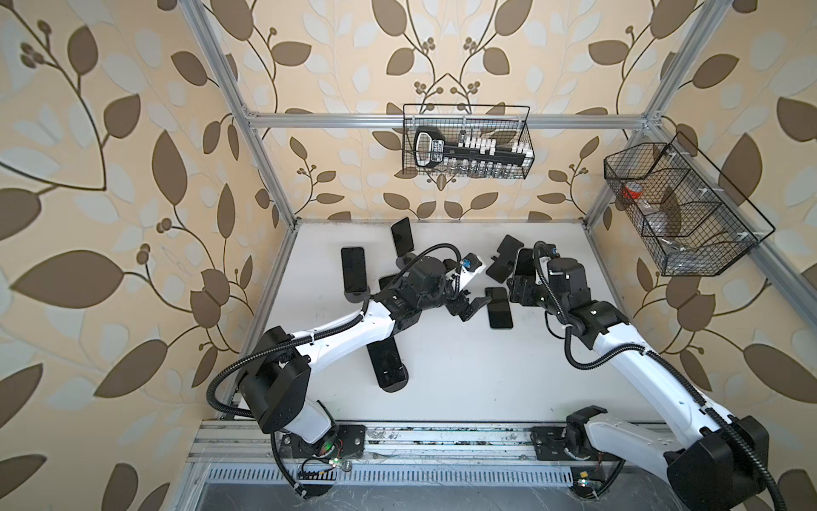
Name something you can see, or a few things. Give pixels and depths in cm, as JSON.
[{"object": "black phone", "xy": [355, 275], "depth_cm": 94.8}, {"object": "grey round stand front", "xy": [395, 386], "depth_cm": 78.7}]
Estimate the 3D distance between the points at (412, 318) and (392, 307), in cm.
4.7
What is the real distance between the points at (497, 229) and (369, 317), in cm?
80.4
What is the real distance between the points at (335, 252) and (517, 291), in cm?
53.0
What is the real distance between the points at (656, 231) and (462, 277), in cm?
49.9
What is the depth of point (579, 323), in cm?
55.9
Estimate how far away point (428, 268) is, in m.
0.606
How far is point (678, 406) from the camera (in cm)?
42.9
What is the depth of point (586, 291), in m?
0.601
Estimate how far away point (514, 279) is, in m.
0.759
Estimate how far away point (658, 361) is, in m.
0.471
